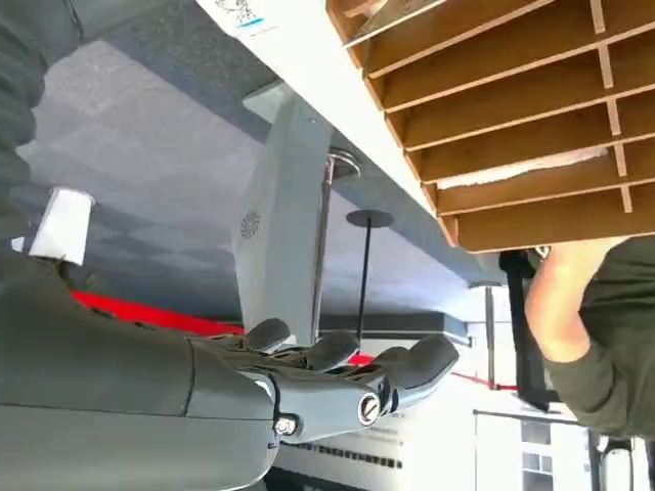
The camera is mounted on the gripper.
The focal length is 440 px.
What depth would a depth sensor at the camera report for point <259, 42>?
The distance from the camera to point <259, 42> comes out to 31.9 cm.
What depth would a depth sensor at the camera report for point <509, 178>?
The distance from the camera to point <509, 178> comes out to 26.0 cm.
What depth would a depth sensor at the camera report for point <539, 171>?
The distance from the camera to point <539, 171> comes out to 24.9 cm.
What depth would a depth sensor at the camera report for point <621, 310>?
The distance from the camera to point <621, 310> comes out to 83.2 cm.
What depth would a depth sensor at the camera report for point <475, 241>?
The distance from the camera to point <475, 241> comes out to 28.9 cm.
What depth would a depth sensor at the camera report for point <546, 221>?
The distance from the camera to point <546, 221> comes out to 26.5 cm.
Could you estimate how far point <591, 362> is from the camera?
In this image, the depth of point <591, 362> is roughly 74.4 cm.
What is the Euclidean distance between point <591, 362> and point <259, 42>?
distance from point <591, 362> to point <259, 42> is roughly 73.7 cm
